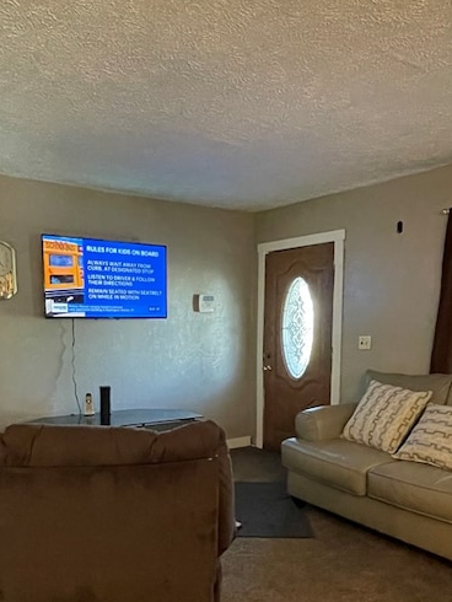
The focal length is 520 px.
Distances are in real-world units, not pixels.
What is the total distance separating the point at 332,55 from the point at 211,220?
9.94 ft

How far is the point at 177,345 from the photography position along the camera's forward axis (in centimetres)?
500

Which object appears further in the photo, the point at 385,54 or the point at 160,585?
the point at 385,54

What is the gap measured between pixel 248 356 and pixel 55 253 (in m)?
2.27

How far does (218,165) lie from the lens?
3.90 metres

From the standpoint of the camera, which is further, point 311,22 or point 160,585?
point 311,22

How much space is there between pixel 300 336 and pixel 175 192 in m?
1.77

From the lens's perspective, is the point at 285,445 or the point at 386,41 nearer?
the point at 386,41

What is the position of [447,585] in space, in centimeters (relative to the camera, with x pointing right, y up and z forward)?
(115, -147, 253)

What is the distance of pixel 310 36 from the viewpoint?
7.19ft

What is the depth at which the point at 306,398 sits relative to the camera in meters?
5.04

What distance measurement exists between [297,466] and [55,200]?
2.84m

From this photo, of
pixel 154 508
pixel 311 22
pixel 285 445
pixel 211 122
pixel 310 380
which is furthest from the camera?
pixel 310 380

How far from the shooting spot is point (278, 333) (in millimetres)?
5362

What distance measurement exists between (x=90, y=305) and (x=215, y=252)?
1472 millimetres

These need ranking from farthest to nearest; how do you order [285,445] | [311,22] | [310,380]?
[310,380] → [285,445] → [311,22]

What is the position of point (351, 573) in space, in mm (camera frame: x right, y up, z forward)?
(686, -1475, 2656)

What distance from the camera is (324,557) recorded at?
285 cm

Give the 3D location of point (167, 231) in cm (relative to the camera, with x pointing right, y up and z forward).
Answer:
(-54, 61, 500)

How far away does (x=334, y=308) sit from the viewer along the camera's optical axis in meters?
4.77

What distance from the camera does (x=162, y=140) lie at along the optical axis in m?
3.36

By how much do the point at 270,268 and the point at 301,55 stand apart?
317 centimetres

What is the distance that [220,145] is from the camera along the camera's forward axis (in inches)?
137
